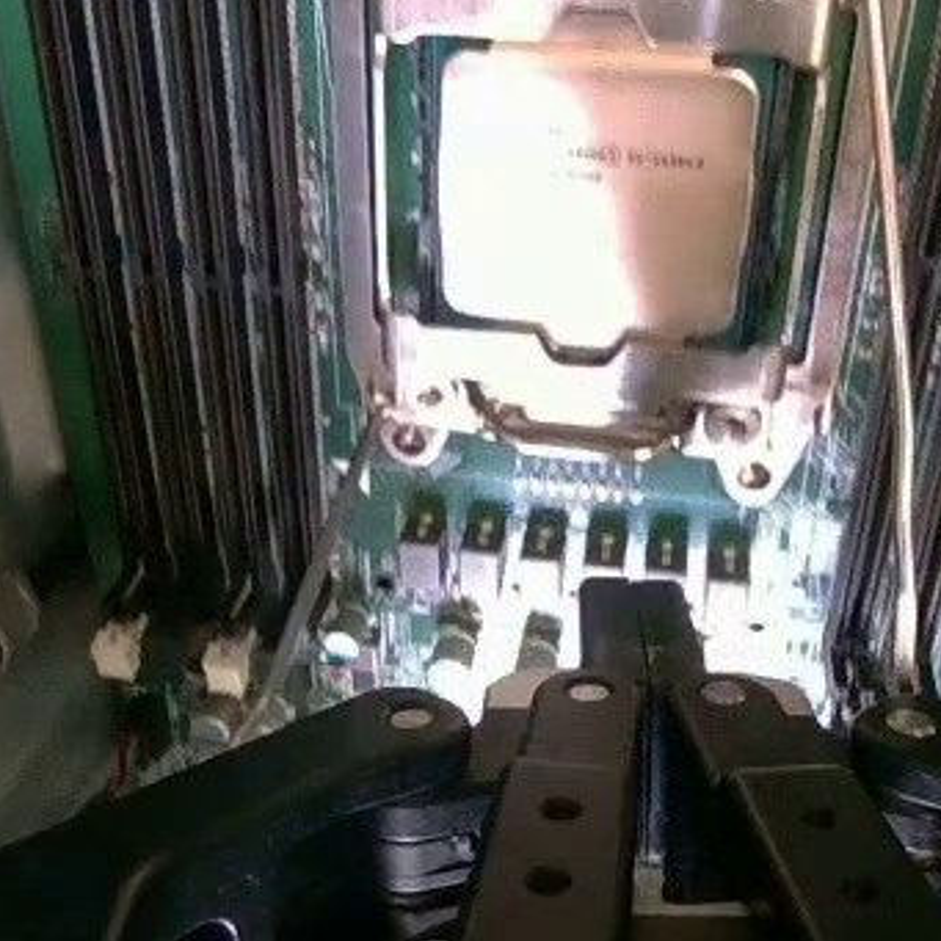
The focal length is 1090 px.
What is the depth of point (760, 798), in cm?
8.7
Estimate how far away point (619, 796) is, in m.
0.09
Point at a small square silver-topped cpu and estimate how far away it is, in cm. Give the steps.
Location: (594, 169)
Opposite edges: (439, 189), (750, 206)
Span in the image = √((750 - 439)² + (206 - 189)²) = 311 px
Physical span ≈ 4.3 cm
Depth = focal length · physical span / span in the image = 1090 · 4.3 / 311 = 15.1 cm
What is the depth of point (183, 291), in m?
0.17
